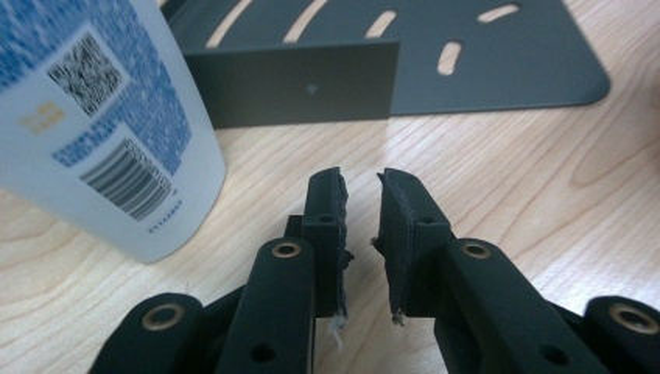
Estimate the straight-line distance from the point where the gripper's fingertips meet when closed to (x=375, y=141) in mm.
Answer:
42

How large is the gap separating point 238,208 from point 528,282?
0.10 m

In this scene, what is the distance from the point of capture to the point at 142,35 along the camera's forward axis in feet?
0.28

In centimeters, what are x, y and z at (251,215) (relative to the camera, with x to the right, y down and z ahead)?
(-3.0, 1.1, 13.1)

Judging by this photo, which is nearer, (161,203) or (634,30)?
(161,203)

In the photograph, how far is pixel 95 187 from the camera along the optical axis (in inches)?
3.38

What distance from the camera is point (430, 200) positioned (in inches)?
3.29

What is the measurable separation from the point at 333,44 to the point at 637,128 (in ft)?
0.43

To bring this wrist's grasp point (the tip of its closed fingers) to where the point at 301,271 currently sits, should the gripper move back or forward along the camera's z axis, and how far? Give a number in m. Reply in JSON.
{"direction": "back", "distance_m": 0.049}

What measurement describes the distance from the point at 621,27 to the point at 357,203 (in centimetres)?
16.6

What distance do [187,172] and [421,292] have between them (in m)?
0.08

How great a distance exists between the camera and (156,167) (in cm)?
9.9

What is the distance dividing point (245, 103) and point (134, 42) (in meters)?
0.06

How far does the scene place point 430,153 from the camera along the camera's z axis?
5.48 inches

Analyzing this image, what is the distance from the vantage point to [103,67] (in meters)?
0.07

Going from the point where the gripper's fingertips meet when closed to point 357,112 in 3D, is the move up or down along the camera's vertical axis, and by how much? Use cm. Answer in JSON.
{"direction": "up", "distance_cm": 3.9}

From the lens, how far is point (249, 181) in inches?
5.45

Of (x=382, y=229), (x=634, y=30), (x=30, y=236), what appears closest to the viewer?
(x=382, y=229)

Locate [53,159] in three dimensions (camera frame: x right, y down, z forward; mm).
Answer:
(-61, -6, 74)

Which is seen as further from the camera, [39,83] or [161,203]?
[161,203]

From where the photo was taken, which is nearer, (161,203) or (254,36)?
(161,203)

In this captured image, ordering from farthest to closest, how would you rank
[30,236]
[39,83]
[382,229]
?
1. [30,236]
2. [382,229]
3. [39,83]

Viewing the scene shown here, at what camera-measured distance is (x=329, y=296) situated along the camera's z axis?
0.08 metres

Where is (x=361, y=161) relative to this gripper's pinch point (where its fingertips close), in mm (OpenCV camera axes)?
(4, -18, 26)

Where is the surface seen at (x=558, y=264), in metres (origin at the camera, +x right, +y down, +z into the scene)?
(0.078, 0.026, 0.114)

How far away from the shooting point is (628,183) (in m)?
0.13

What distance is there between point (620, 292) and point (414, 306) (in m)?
0.08
